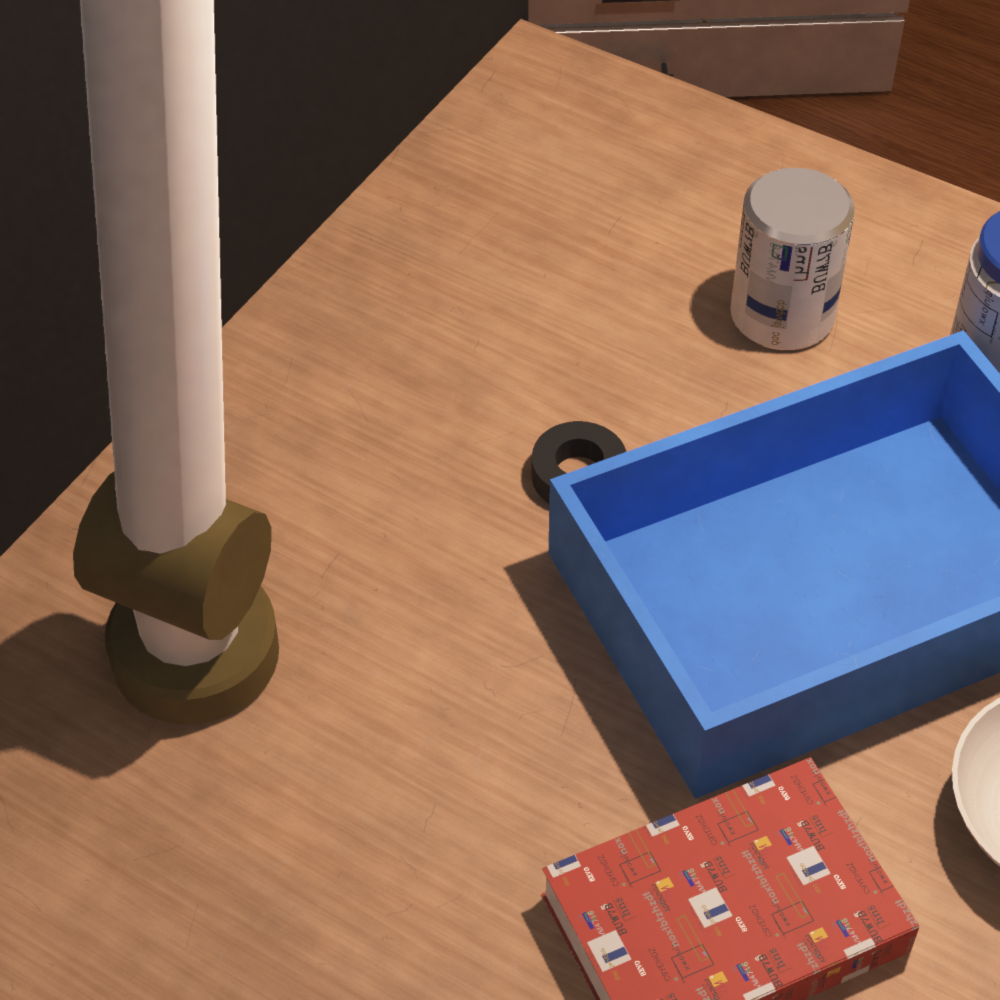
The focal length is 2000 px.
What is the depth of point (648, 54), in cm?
283.3
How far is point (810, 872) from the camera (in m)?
1.11
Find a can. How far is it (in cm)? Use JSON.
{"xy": [791, 258], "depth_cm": 132.9}
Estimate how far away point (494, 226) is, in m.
1.48
